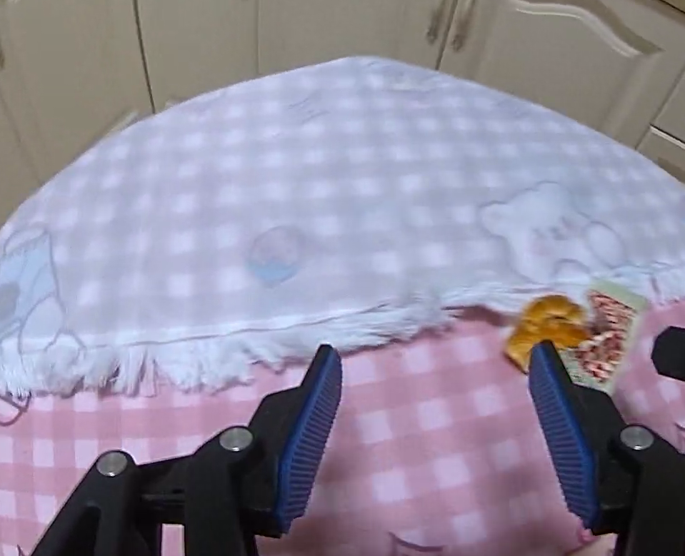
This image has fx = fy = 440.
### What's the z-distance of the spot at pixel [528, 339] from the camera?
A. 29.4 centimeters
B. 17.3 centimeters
B

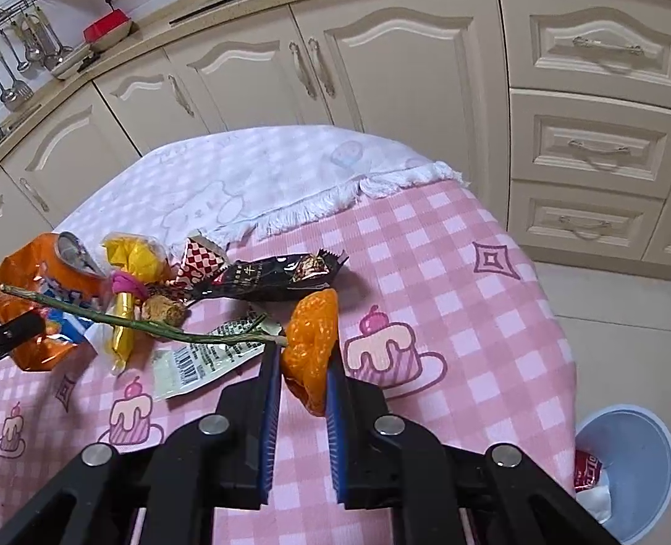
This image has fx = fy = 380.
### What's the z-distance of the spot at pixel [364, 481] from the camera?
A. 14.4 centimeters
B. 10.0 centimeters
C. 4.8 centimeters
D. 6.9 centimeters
D

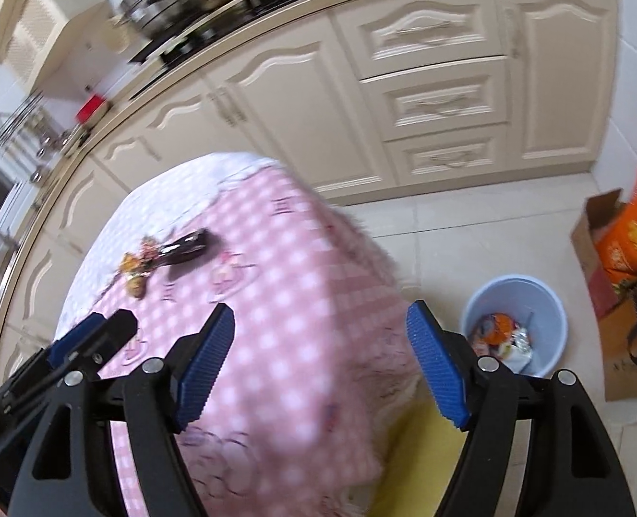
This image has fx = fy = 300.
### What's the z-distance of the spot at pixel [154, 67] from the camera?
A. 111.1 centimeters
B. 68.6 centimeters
A

